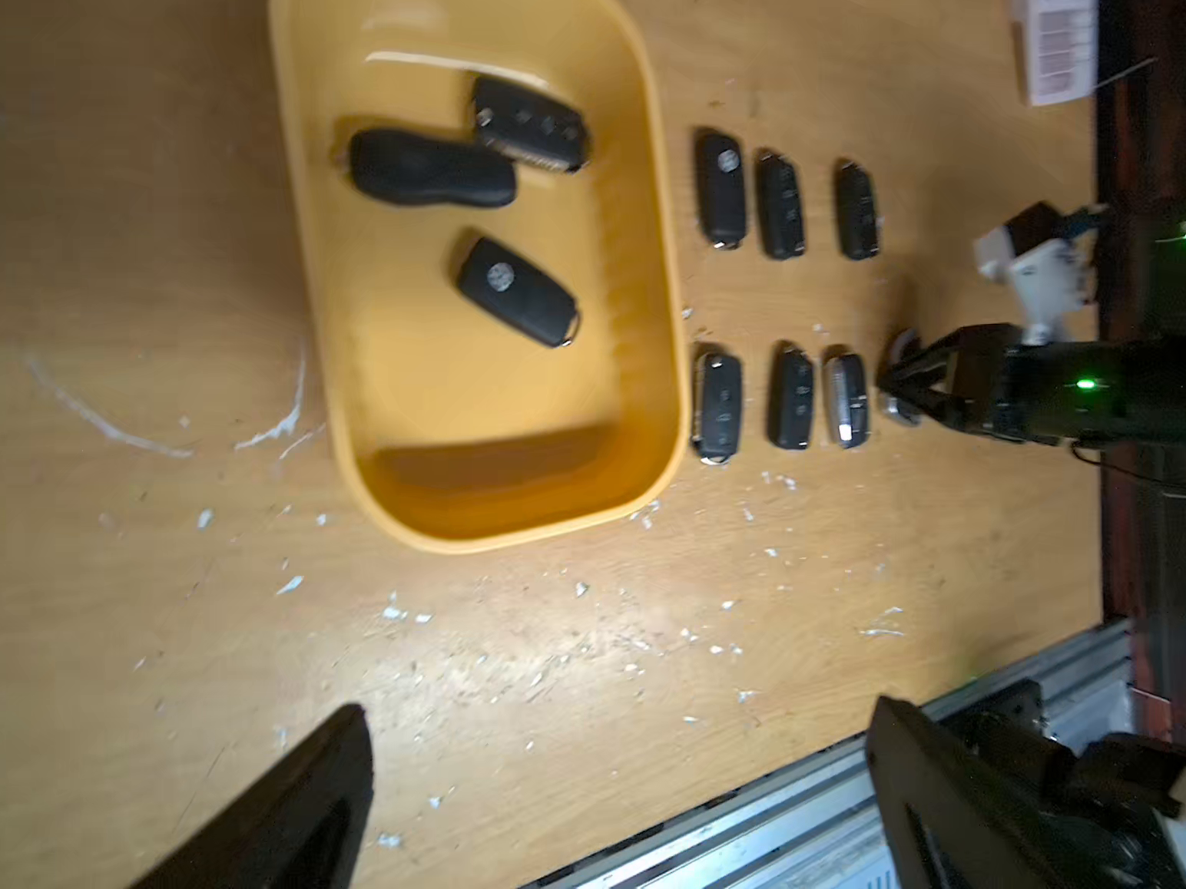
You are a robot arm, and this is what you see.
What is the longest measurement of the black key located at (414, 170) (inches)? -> Approx. 3.1 in
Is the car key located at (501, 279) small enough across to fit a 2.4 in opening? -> Yes
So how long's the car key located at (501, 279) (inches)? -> Approx. 2.7 in
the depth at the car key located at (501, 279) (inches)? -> Approx. 10.9 in
